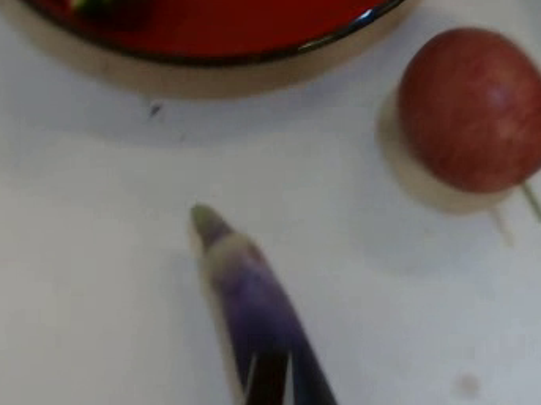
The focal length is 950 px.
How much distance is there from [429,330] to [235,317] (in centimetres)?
8.1

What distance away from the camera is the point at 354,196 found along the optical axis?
40.4cm

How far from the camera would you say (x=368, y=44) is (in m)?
0.42

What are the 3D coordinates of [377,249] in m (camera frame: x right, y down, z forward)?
(0.045, 0.020, 0.396)

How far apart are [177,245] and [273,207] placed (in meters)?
0.04

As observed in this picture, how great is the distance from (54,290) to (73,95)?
88 mm

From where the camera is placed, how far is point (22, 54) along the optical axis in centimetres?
43.6

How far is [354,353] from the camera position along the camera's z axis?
385mm

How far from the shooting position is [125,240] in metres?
0.41

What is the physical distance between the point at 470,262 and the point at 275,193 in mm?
87

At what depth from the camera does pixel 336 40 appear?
39.3 centimetres

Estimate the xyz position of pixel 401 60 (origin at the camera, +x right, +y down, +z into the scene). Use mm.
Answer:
(58, -63, 418)

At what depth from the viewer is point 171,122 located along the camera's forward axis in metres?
0.42

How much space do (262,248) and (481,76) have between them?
11.6 cm

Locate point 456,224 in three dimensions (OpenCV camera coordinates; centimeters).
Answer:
(7.8, 0.9, 39.6)

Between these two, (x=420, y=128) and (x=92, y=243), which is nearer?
(x=420, y=128)

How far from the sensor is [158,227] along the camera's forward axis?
408mm

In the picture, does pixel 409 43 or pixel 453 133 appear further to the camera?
pixel 409 43

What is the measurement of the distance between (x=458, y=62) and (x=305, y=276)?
0.11 metres

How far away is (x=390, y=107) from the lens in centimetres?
41.3
